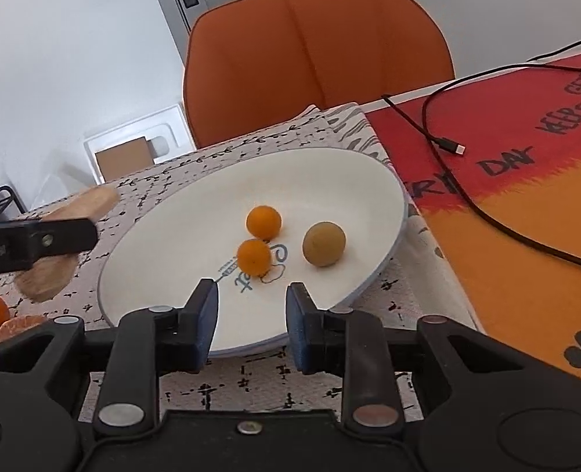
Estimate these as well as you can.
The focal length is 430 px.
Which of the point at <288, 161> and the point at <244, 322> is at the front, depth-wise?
The point at <244, 322>
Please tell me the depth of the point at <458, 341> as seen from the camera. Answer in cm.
8.6cm
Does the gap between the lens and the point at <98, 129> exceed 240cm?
Nope
